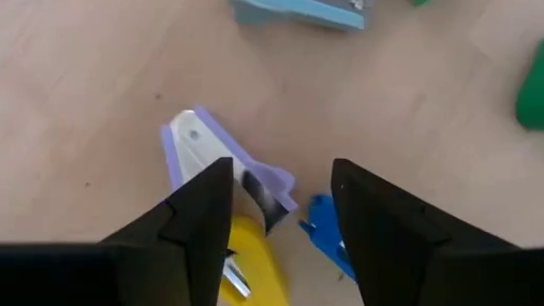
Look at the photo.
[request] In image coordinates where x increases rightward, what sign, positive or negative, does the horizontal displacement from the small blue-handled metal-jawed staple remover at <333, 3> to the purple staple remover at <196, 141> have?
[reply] negative
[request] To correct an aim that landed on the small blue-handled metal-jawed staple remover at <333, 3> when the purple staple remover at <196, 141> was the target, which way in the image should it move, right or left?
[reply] left
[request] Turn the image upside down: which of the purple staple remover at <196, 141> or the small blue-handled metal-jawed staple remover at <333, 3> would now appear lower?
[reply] the small blue-handled metal-jawed staple remover
